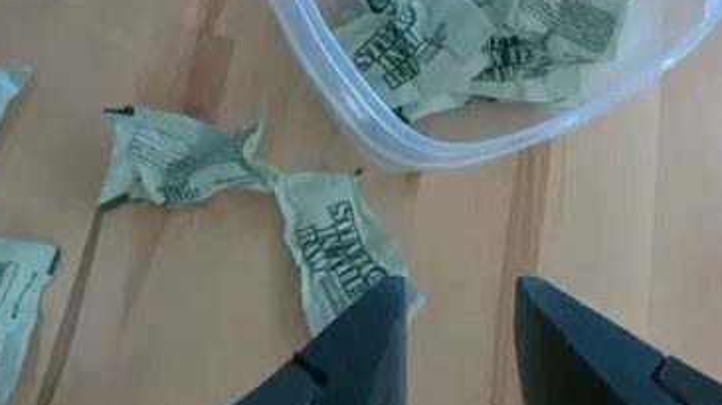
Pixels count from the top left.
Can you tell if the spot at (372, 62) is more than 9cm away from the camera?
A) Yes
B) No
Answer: A) Yes
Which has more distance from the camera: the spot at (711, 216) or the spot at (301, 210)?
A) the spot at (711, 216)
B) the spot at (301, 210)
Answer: A) the spot at (711, 216)
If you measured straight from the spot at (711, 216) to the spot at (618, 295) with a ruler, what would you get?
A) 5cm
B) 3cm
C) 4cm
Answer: A) 5cm
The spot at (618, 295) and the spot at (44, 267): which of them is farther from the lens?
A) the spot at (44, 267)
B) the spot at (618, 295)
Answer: B) the spot at (618, 295)
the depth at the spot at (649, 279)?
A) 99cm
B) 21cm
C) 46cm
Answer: B) 21cm
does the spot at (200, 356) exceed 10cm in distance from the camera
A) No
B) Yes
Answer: B) Yes
